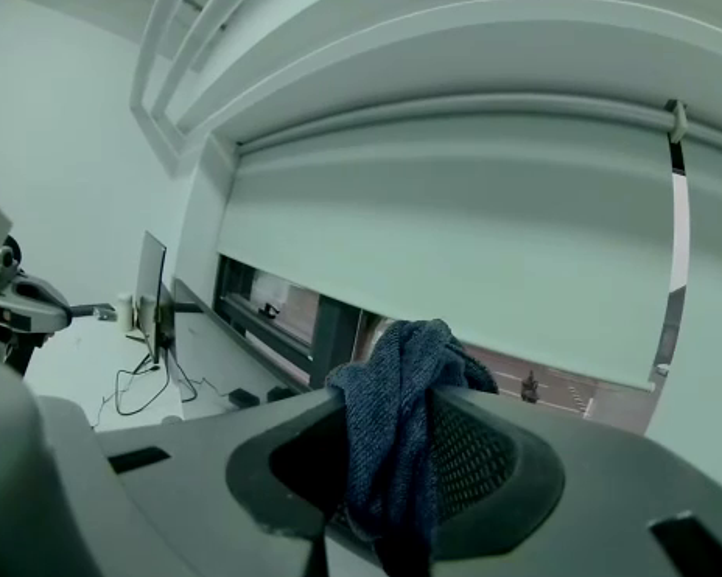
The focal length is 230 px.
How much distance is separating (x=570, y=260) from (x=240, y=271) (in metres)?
1.522

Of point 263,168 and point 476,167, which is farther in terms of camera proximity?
point 263,168

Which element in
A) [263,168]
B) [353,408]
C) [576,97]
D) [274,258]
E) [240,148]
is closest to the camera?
[353,408]

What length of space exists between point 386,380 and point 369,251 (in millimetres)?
572

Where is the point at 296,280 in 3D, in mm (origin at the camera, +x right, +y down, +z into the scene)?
(-226, -26, 826)

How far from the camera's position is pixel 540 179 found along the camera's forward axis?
390 millimetres

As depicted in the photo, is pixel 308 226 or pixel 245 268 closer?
pixel 308 226

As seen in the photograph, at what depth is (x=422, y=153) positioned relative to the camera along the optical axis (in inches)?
22.12

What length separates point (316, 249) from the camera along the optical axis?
2.543 ft

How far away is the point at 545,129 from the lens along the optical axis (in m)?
0.373

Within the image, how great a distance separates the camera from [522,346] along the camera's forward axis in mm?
414

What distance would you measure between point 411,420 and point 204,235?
1.468 metres

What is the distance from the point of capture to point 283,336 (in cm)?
99.5

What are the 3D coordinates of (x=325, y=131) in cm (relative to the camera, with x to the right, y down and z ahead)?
(-14.7, -58.2, 78.2)

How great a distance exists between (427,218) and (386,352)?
20.15 inches

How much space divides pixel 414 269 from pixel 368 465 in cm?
51.1

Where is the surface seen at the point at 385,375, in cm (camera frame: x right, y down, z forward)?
(1.0, 3.7, 9.7)

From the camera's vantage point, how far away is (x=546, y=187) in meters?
0.383

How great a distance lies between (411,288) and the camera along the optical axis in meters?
0.569

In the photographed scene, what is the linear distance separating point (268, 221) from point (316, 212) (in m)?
0.298

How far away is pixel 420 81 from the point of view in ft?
1.580

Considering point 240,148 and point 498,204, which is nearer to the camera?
point 498,204

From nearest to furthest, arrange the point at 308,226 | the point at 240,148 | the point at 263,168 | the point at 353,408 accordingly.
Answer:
the point at 353,408, the point at 308,226, the point at 263,168, the point at 240,148
